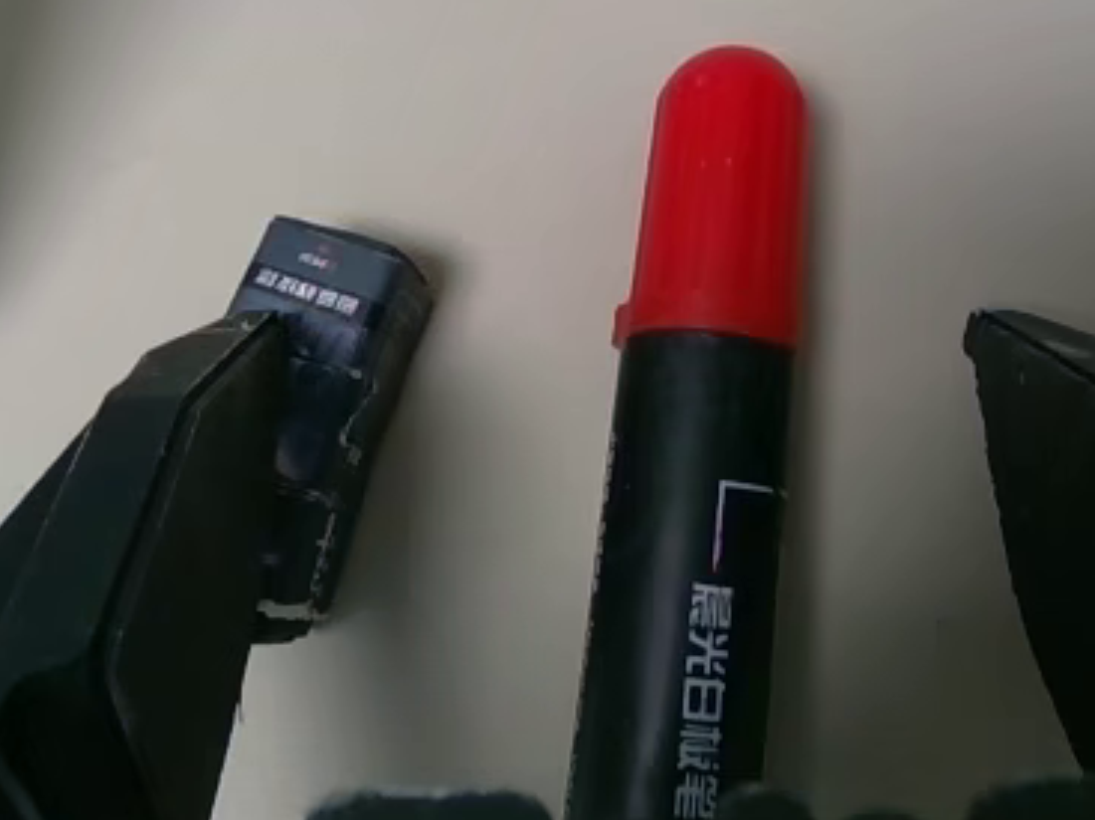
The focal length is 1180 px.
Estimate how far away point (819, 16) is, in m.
0.132
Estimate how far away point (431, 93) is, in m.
0.139
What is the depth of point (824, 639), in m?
0.116
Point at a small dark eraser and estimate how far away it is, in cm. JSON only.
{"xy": [356, 302], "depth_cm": 12.3}
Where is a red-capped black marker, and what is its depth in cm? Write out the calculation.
Location: (672, 699)
Endpoints: (612, 448), (781, 465)
Apparent span = √((781 - 612)² + (465 - 448)²) = 170 px
True span ≈ 1.6 cm
Depth = focal length · true span / apparent span = 1180 · 1.6 / 170 = 11.1 cm
